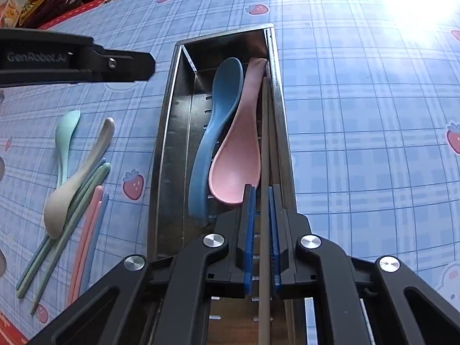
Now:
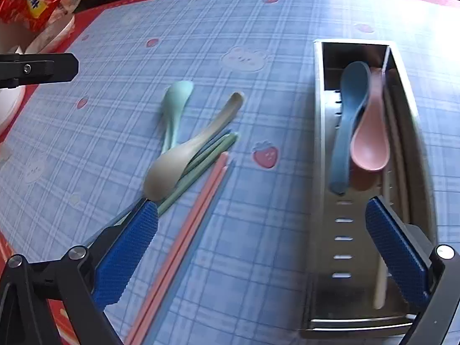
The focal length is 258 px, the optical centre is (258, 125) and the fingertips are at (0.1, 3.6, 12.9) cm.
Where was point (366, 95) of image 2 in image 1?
[237, 99]
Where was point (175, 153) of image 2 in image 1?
[60, 191]
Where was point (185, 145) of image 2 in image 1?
[68, 181]
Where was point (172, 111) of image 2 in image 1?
[60, 146]
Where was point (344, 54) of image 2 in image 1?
[226, 48]
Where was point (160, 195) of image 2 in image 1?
[57, 233]
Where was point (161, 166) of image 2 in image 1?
[51, 207]
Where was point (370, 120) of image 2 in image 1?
[239, 131]
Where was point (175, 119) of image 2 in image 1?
[64, 154]
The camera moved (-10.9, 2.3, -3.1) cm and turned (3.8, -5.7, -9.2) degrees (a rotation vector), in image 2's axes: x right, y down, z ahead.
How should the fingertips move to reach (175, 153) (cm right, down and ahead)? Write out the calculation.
Same point in image 1: (60, 191)
Lens distortion: too large to triangulate
Depth by eye ~ 24.5 cm
Right of the camera ~ -8.3 cm
Down from the camera ~ 2.8 cm
Offset = (right, down, depth) - fingertips = (-8.3, 2.8, 24.5) - (0.1, 3.6, 12.9) = (-8.4, -0.8, 11.6) cm
Between the fingers? no
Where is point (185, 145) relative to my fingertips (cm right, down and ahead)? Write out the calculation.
Same point in image 1: (68, 181)
Lens distortion: too large to triangulate
Depth by eye ~ 25.3 cm
Right of the camera ~ -7.5 cm
Down from the camera ~ 2.1 cm
Offset = (right, down, depth) - fingertips = (-7.5, 2.1, 25.3) - (0.1, 3.6, 12.9) = (-7.6, -1.5, 12.4) cm
Between the fingers? no
